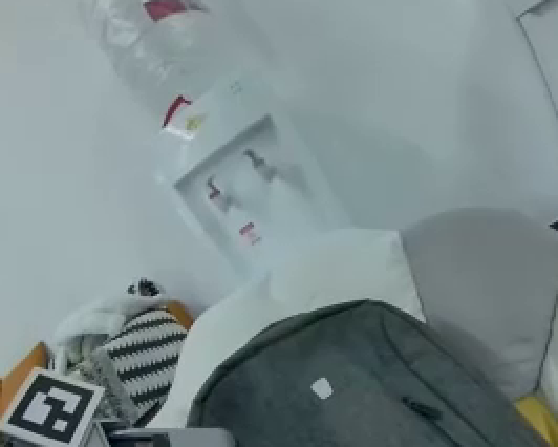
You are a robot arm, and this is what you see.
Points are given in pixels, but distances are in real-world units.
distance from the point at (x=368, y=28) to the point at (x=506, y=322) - 85 cm
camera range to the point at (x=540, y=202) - 84 cm
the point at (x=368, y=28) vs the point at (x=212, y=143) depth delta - 20 cm
